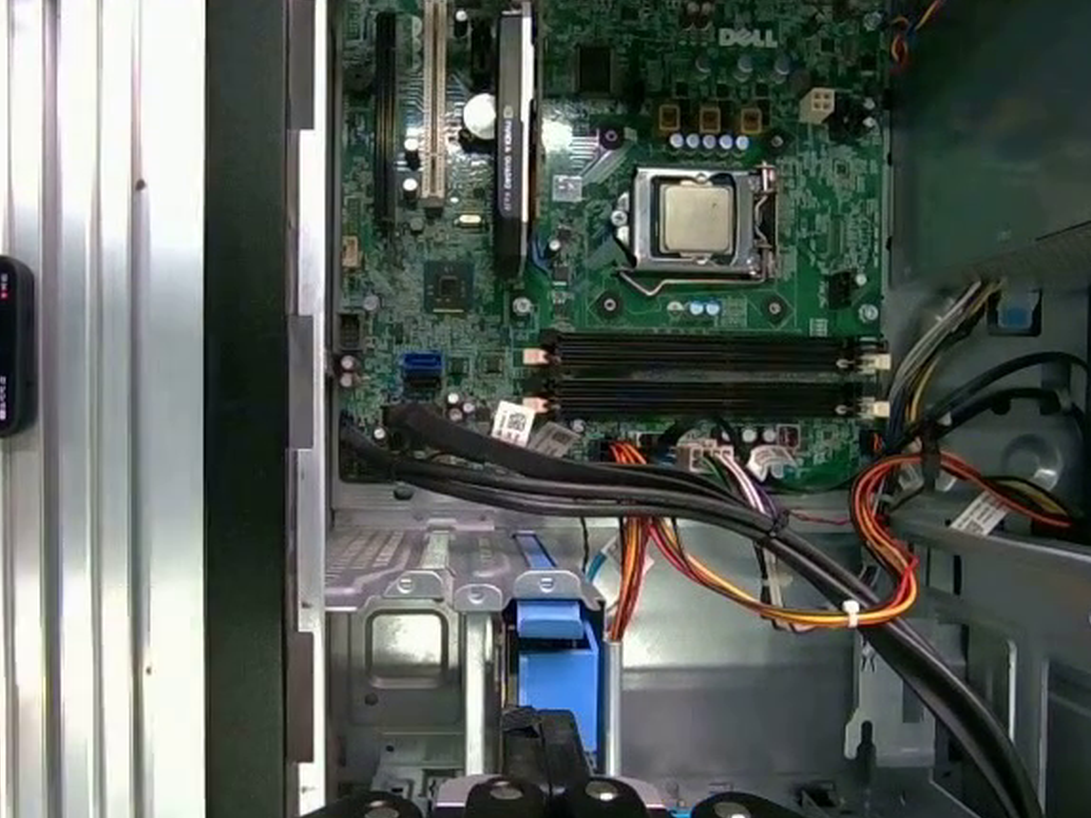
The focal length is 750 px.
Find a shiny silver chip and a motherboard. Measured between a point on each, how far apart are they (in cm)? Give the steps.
Shiny silver chip: at (694, 210), depth ≈ 32.9 cm
Motherboard: at (614, 194), depth ≈ 33.4 cm
Gap across the image ≈ 3.5 cm
Depth gap = 33.4 - 32.9 = 0.5 cm
Distance = √(gap across the image² + depth gap²) = √(3.5² + 0.5²) = 3.5 cm
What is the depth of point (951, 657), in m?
0.355
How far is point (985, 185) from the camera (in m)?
0.285
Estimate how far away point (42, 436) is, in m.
0.343
